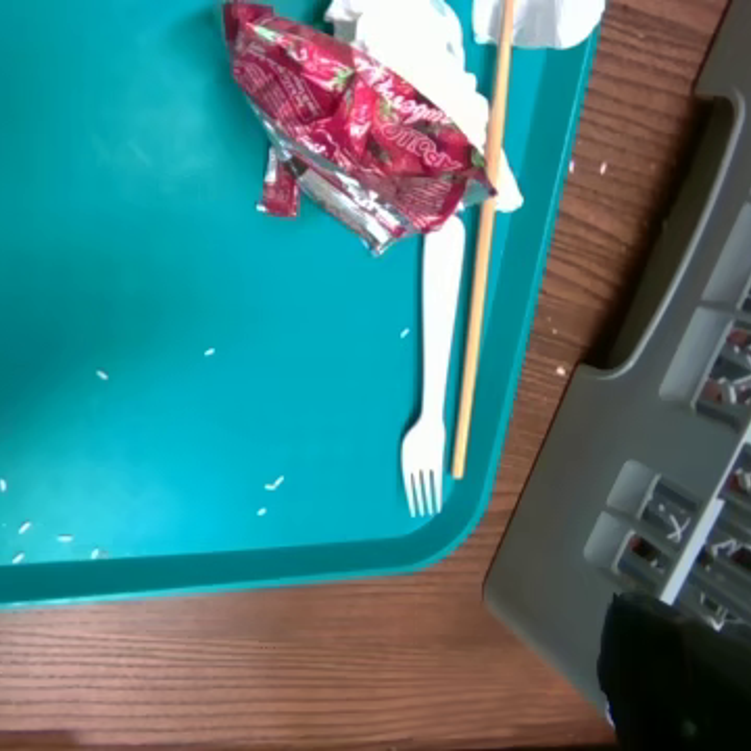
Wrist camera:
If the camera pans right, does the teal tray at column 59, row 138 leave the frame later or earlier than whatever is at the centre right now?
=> Earlier
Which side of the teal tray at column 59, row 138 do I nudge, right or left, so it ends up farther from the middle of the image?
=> Right
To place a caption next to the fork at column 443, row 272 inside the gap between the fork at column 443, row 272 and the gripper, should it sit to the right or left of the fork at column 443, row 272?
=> Left
